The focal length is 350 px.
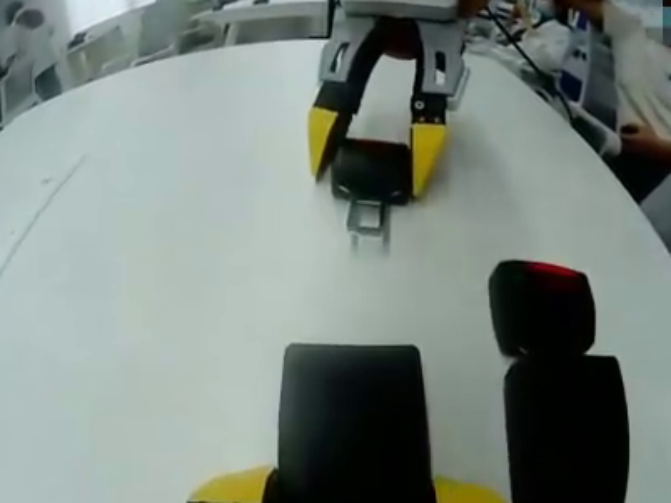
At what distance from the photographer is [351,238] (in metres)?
0.207

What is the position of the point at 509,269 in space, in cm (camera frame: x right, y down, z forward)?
(8.5, 0.7, 16.0)

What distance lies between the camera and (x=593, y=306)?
140mm

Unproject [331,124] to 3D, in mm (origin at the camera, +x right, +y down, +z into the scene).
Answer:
(-3, -87, 232)

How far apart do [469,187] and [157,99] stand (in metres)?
0.413

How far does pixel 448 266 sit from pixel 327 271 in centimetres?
6.7

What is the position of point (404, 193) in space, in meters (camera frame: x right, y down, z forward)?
(0.043, -0.038, 0.221)

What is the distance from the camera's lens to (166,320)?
0.164 metres

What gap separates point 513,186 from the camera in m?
0.260

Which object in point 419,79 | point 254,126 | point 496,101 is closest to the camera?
point 419,79

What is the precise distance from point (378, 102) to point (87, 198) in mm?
302

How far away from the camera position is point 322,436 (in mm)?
96

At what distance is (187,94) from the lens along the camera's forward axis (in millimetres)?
412

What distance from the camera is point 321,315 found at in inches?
6.62

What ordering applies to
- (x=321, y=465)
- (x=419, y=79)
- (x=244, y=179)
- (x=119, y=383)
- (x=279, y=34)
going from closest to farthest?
1. (x=321, y=465)
2. (x=119, y=383)
3. (x=419, y=79)
4. (x=244, y=179)
5. (x=279, y=34)

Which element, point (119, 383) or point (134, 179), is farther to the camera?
point (134, 179)

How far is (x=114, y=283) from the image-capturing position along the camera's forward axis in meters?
0.182

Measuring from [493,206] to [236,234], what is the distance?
0.176 metres

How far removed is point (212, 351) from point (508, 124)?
15.03 inches

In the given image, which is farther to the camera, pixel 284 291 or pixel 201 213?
pixel 201 213

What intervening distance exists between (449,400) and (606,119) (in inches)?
42.01

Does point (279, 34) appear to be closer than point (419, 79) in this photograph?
No

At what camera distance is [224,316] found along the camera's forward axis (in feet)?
0.547
